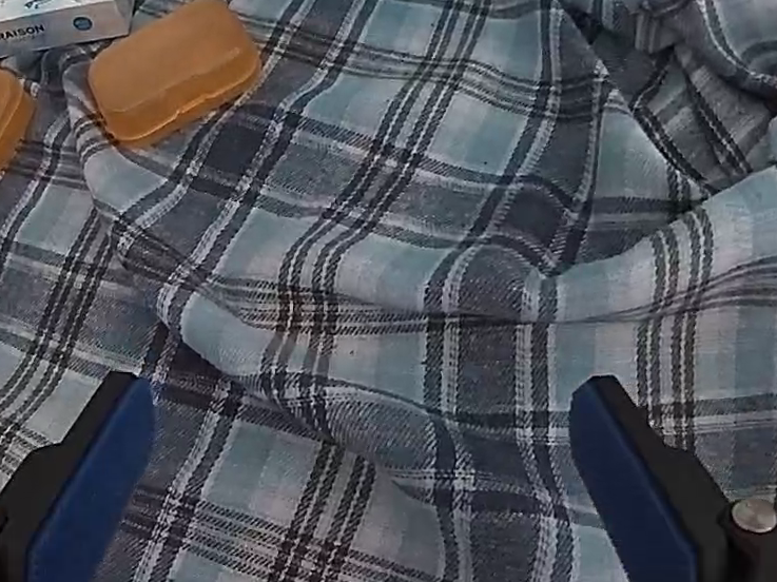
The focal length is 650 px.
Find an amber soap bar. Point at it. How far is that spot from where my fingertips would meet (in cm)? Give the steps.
Where the fingertips would meet: pixel (362, 388), depth ≈ 12.9 cm
Amber soap bar: pixel (192, 61), depth ≈ 21.6 cm
Forward = object depth - fingertip depth = 21.6 - 12.9 = 8.7 cm
Right of the fingertips ≈ -5.8 cm
Down from the fingertips ≈ -8.8 cm
Straight-line distance = √(forward² + right² + down²) = √(8.7² + (-5.8)² + (-8.8)²) = 13.7 cm
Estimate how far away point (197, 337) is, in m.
0.17
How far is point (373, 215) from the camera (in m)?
0.19
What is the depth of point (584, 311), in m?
0.15
